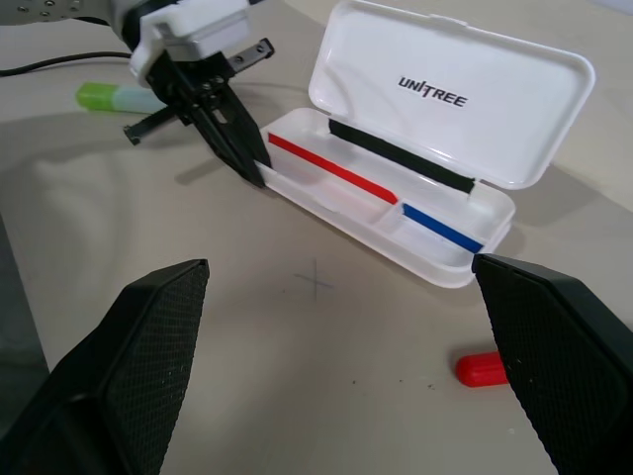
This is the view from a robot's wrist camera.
The z-distance from the camera to the spot at pixel (394,289) is 24.6 cm.
Straight-line distance, the spot at pixel (432,210) to the lime-green marker @ (104,96): 30.5 cm.
The distance between the camera and the lime-green marker @ (104,96) comes out to 35.2 cm.
Of the spot at pixel (383,212) and the spot at pixel (392,295), the one with the larger depth is the spot at pixel (383,212).
Of the spot at pixel (191,303) and the spot at pixel (408,230), the one with the larger depth is the spot at pixel (408,230).
